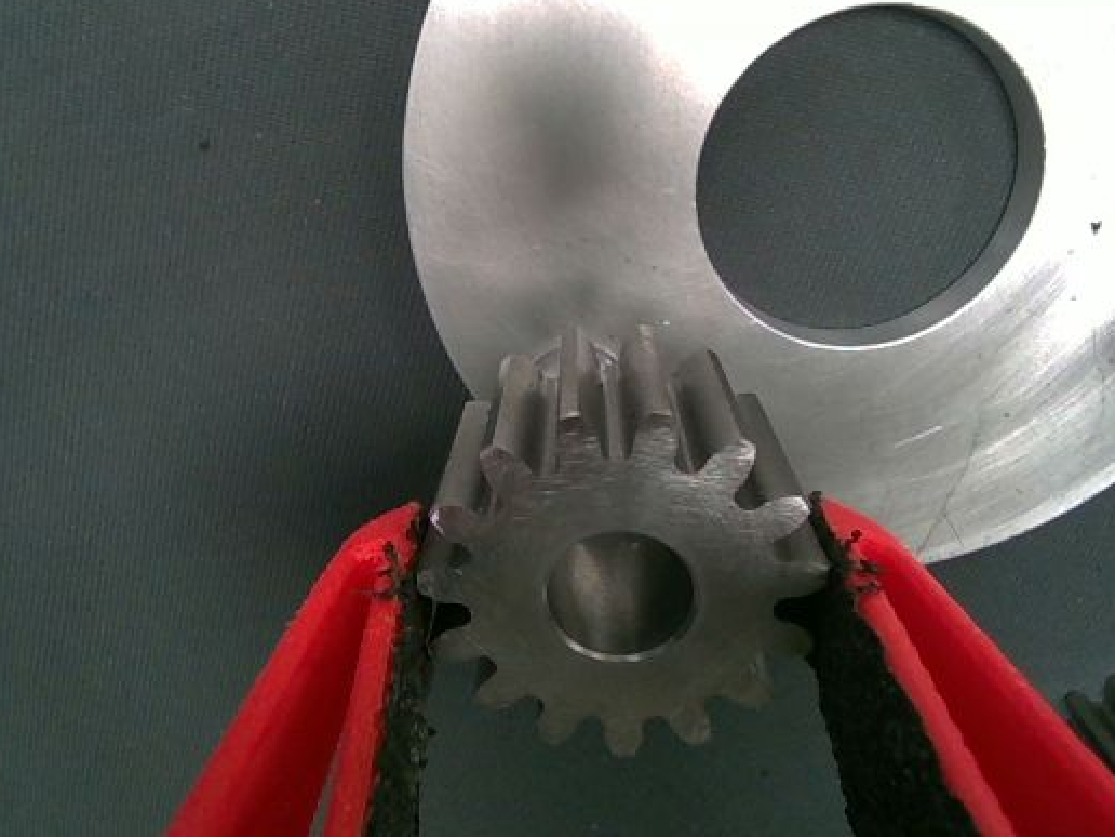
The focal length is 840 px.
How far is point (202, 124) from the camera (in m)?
0.129
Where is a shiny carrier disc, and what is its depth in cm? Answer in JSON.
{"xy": [554, 126], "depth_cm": 12.1}
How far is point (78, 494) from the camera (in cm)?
15.3
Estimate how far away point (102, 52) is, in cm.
12.6
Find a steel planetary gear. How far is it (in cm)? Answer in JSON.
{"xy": [586, 665], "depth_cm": 8.7}
